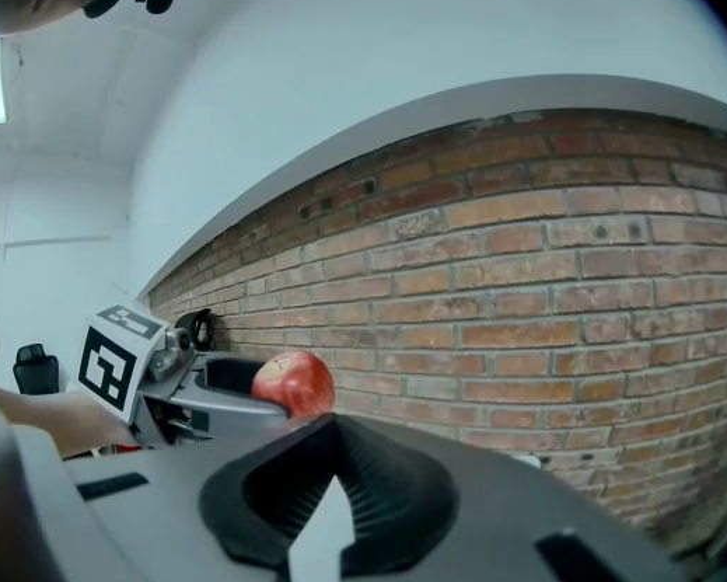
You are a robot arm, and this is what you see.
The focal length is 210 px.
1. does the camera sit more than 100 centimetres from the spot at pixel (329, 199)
No.
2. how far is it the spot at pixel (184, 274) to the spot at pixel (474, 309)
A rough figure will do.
138 centimetres or so.
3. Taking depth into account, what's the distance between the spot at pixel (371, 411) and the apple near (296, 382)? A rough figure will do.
My estimate is 40 centimetres.
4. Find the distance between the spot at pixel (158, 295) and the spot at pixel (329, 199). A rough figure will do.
Estimated: 182 centimetres.
